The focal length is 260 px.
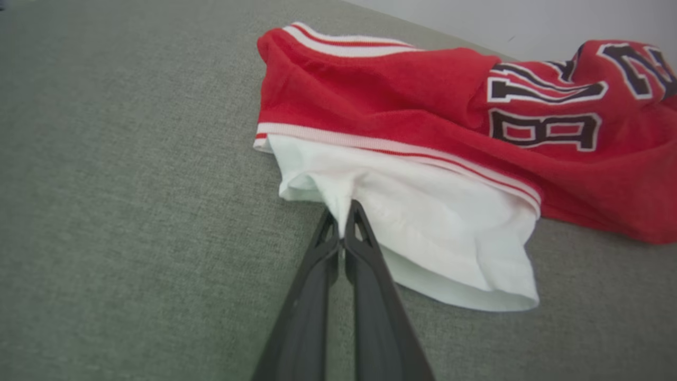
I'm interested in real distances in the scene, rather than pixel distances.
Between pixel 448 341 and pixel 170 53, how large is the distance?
0.762 feet

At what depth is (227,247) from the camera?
4.44 inches

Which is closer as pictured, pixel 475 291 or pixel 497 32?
pixel 475 291

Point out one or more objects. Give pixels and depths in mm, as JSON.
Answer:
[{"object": "garment", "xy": [439, 212], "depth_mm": 130}]

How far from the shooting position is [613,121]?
0.13m

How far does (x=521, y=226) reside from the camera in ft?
0.43

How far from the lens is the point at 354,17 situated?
259mm

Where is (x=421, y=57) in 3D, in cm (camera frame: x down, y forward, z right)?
(-7.3, 12.8, 4.3)

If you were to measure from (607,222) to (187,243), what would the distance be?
23.2 cm

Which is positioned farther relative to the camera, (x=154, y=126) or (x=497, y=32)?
(x=497, y=32)

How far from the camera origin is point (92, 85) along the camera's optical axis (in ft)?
0.45

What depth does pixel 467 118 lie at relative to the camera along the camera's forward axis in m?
0.13

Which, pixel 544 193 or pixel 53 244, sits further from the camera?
pixel 544 193

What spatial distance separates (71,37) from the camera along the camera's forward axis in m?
0.16

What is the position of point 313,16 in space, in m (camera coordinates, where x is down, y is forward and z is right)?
(-0.176, 0.237, -0.023)

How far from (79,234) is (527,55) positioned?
0.72 metres

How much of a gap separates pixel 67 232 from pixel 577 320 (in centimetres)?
24.7

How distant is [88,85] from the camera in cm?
13.6
